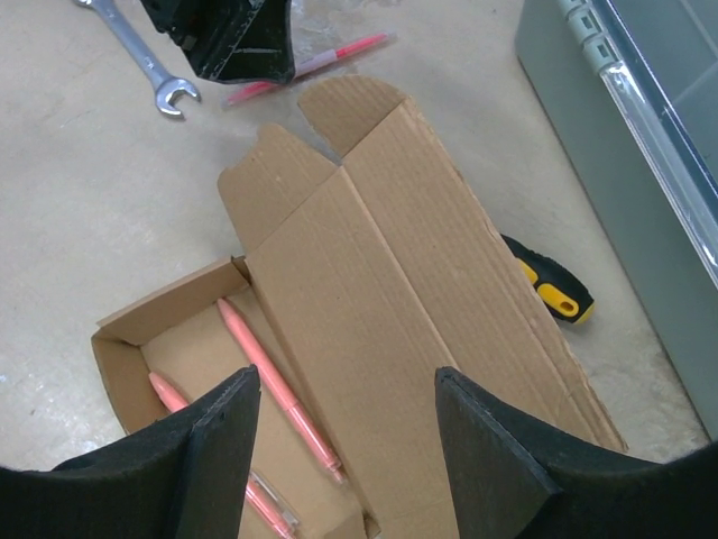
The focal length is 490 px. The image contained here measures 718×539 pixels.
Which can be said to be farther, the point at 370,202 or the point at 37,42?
the point at 37,42

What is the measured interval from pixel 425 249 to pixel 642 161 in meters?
0.138

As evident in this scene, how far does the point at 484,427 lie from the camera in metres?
0.094

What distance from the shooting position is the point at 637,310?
34.3 cm

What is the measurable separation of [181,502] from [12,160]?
15.83 inches

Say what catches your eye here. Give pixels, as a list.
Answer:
- screwdriver (546, 290)

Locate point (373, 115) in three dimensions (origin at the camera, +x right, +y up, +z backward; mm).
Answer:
(7, 75, -238)

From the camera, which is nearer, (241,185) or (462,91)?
(241,185)

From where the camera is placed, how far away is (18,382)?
12.96 inches

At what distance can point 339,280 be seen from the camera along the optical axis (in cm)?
25.9

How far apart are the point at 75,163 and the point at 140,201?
64 mm

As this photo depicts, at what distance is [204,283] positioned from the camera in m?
0.306

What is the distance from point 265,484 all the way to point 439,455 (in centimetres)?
13.5

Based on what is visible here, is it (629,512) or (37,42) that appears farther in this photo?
(37,42)

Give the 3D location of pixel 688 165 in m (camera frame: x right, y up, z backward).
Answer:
(0.167, 0.052, -0.246)

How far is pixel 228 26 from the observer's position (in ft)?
0.856

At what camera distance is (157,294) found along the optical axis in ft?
0.952

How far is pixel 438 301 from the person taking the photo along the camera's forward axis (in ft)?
0.744
